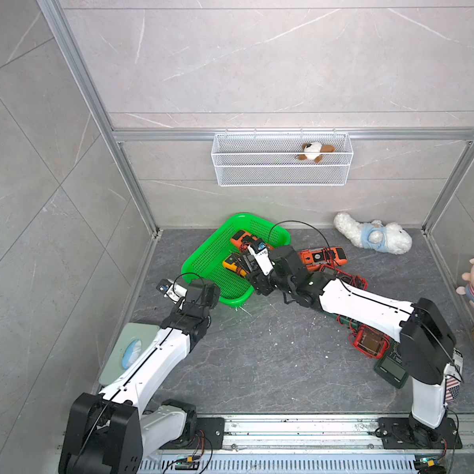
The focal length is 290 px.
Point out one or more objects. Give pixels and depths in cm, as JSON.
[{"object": "white plush dog blue shirt", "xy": [376, 236], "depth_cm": 103.2}, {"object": "small brown white plush", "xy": [311, 151], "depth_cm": 88.3}]
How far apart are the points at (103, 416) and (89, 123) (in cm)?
80.8
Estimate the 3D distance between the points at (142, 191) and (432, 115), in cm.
105.2
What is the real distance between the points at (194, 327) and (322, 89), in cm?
73.9
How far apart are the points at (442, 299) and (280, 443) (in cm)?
71.3
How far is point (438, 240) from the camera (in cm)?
123.3
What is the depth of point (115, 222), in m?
1.008
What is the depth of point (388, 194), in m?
1.140
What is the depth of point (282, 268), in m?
0.660
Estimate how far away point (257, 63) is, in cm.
78.6
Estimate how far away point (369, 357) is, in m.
0.864
